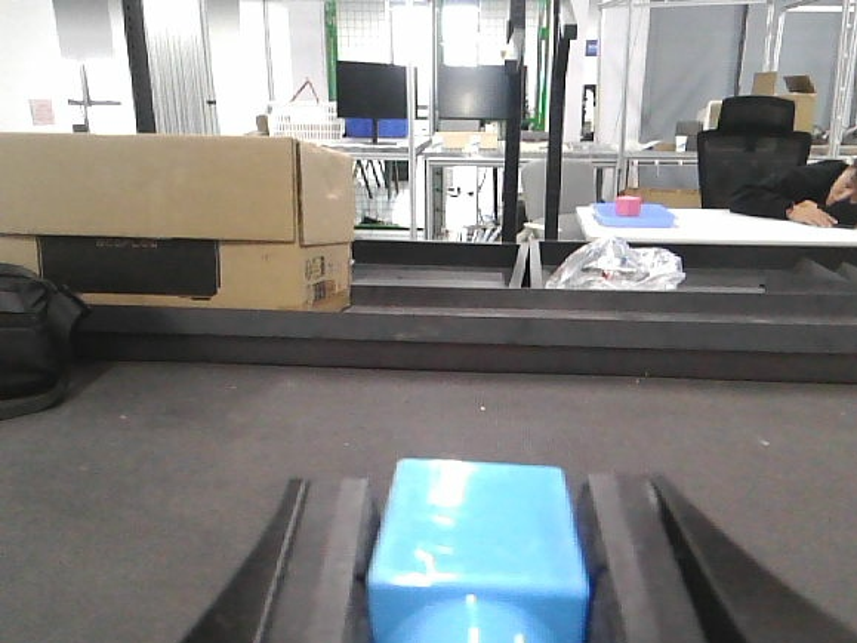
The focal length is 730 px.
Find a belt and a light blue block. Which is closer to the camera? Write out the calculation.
Belt: pixel (178, 445), depth ≈ 74.7 cm
Light blue block: pixel (475, 548), depth ≈ 9.3 cm
Compare the depths: 9.3 < 74.7
Answer: light blue block
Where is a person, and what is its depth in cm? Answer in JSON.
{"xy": [831, 187], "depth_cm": 226.7}
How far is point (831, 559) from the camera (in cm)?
57.4
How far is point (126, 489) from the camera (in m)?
0.666
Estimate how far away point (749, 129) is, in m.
2.827
